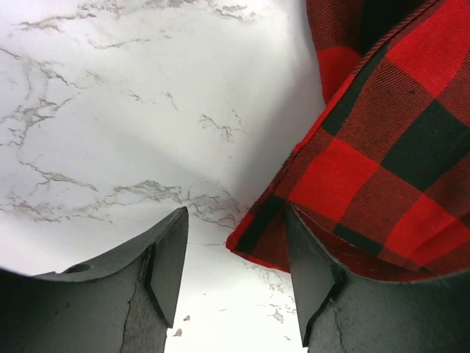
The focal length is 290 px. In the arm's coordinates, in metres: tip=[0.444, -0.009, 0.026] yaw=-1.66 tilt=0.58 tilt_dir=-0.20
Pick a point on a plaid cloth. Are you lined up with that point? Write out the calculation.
Plaid cloth: pixel (379, 170)
Where the gripper would land: (234, 203)
Error right in the picture ≈ 0.079 m
Error up in the picture ≈ 0.019 m
Picture right, in the arm's axes = (cos(yaw), sin(yaw)) = (cos(-1.66), sin(-1.66)) = (-0.089, -0.996)
Picture up, in the arm's axes = (-sin(yaw), cos(yaw)) = (0.996, -0.089)
Move = error right × picture right + error up × picture up = 0.079 × (-0.089, -0.996) + 0.019 × (0.996, -0.089) = (0.012, -0.080) m
New position = tip + move = (0.444, -0.009) + (0.012, -0.080) = (0.456, -0.089) m
Length of the move = √(0.012² + (-0.080)²) = 0.081 m
Lined up (within 0.02 m)? 0.081 ≥ 0.02, so no
